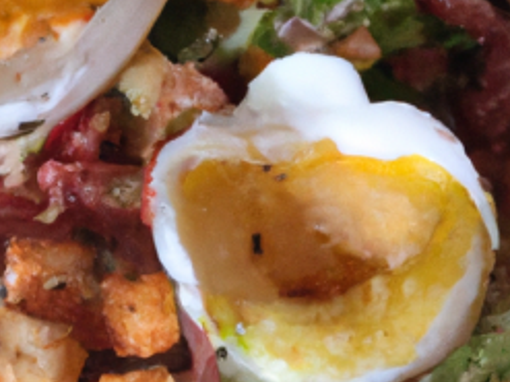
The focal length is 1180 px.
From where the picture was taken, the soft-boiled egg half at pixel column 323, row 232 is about 166 mm away.
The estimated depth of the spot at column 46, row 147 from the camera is 172 mm.
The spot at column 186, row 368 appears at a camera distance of 168 mm.
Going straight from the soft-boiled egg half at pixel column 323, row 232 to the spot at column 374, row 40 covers 29 mm.
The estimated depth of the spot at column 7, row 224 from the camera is 171 mm.
